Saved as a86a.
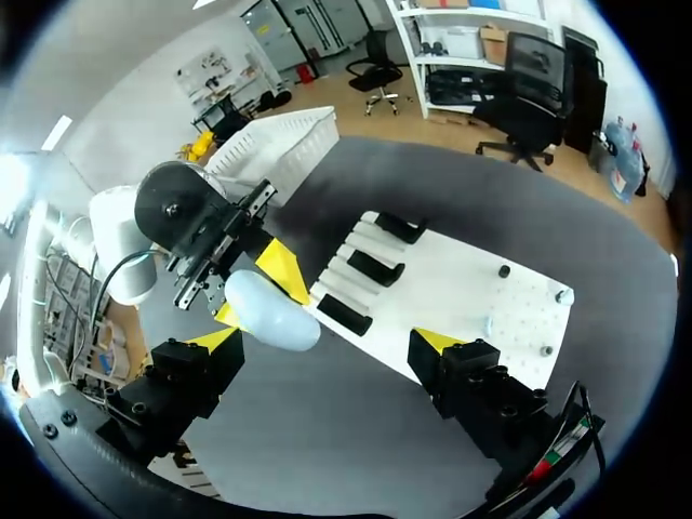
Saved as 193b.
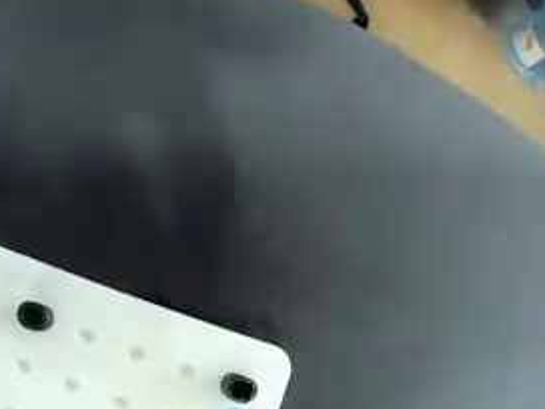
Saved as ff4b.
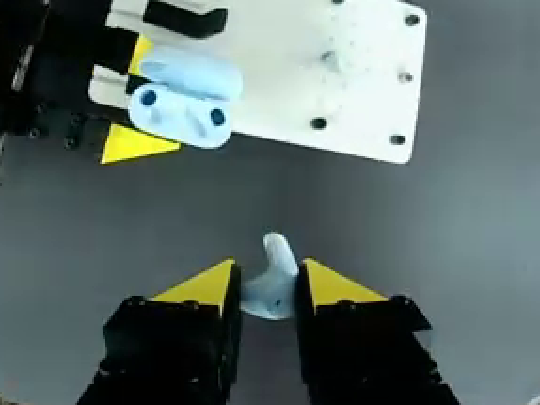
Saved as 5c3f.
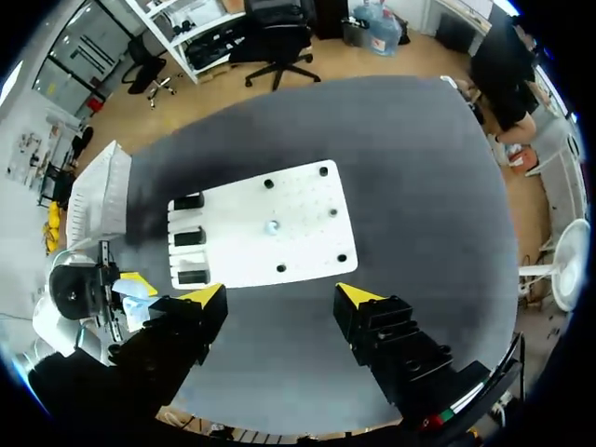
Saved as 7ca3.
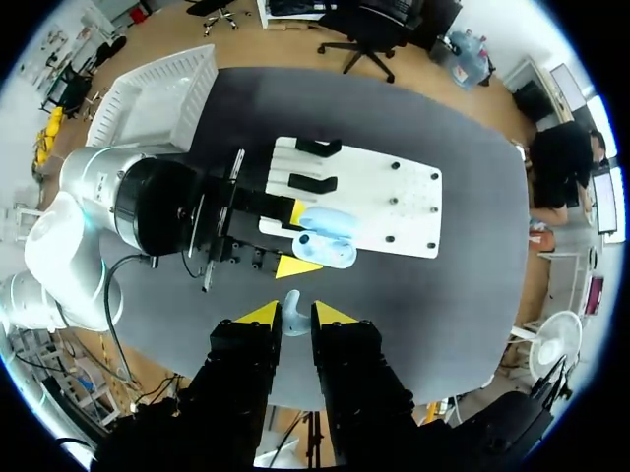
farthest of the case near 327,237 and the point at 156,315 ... The point at 156,315.
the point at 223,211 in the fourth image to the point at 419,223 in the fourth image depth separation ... 5 centimetres.
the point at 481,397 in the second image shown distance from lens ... 19 centimetres.
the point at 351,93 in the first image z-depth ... 248 centimetres.
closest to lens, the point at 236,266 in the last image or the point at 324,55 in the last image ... The point at 236,266 in the last image.
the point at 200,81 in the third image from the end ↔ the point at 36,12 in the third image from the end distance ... 9 centimetres.
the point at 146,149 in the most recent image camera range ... 29 centimetres.
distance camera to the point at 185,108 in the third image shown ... 17 centimetres.
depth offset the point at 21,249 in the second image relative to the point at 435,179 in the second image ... -7 centimetres.
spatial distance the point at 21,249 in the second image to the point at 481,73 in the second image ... 163 centimetres.
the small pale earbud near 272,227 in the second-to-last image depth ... 27 centimetres.
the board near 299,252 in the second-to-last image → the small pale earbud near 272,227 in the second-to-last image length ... 5 centimetres.
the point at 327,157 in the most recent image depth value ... 31 centimetres.
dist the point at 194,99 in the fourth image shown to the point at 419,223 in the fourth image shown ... 192 centimetres.
